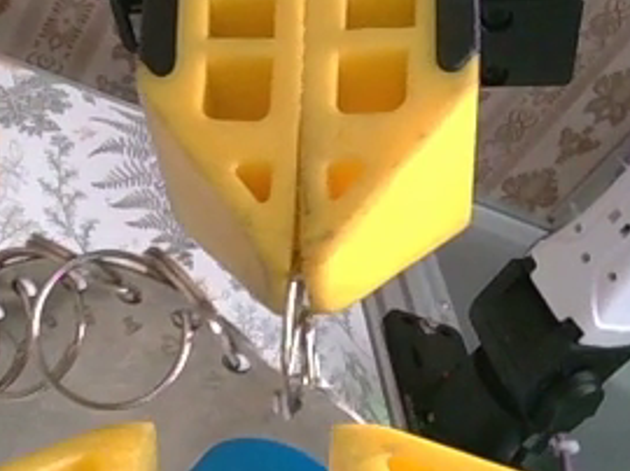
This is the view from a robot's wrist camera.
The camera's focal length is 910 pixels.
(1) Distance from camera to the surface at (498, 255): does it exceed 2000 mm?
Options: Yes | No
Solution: No
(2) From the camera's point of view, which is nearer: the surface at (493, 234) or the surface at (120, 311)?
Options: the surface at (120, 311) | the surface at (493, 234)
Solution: the surface at (120, 311)
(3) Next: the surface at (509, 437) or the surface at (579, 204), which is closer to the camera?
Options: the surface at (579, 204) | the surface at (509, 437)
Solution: the surface at (509, 437)
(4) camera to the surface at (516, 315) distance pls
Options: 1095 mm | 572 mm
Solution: 572 mm
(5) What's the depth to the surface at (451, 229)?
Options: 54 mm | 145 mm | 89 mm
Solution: 145 mm
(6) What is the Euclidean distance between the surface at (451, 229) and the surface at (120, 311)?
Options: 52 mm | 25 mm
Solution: 52 mm
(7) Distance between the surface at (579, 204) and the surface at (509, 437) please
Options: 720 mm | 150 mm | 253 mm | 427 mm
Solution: 427 mm
